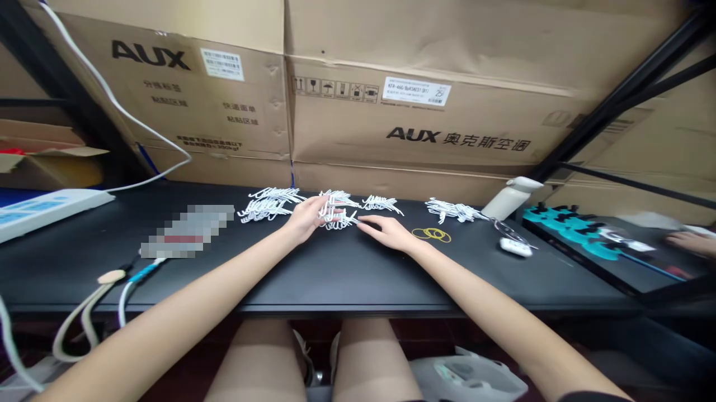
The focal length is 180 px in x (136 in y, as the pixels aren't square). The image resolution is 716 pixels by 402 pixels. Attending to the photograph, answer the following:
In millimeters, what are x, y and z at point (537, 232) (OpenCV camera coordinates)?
(563, 127, 549)

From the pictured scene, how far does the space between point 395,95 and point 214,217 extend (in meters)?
0.52

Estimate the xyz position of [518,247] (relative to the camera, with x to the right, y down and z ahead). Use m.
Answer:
(0.370, 0.140, 0.403)

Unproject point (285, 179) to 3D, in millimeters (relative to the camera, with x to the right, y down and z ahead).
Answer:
(-216, -89, 525)

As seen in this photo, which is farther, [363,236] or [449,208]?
[449,208]

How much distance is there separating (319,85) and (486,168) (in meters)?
0.54

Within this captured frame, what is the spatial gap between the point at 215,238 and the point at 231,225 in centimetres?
4.4

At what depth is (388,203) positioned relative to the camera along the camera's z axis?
20.43 inches

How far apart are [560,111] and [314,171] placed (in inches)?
25.04

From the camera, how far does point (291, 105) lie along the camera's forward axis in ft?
1.30

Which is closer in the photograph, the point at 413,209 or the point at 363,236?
the point at 363,236

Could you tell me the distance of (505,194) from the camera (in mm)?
508

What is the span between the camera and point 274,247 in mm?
266

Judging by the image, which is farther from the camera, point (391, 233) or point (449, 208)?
point (449, 208)

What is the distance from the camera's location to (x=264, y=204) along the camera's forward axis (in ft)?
1.35

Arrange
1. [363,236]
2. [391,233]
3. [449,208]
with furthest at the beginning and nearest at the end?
1. [449,208]
2. [363,236]
3. [391,233]

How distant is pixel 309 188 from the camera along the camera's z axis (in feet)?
1.80

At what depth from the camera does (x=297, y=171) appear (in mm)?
513

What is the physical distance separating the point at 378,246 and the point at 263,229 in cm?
27.8

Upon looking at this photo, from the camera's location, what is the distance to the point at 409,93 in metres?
0.38

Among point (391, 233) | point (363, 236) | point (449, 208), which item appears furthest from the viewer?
point (449, 208)

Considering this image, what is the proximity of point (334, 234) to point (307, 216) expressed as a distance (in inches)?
4.08

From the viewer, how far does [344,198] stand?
496 millimetres
